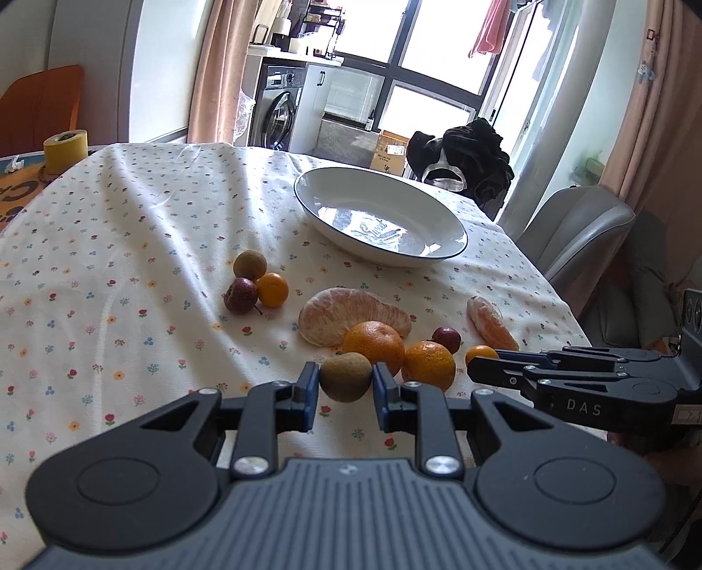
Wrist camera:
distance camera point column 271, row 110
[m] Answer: Approximately 1.595 m.
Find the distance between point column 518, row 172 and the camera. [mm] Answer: Maybe 1285 mm.
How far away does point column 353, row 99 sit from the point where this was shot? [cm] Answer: I'd say 255.8 cm.
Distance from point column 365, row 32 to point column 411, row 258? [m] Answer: Best guess: 2.912 m.
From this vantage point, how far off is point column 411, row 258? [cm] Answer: Estimated at 29.4 cm.
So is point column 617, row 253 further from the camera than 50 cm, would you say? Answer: yes
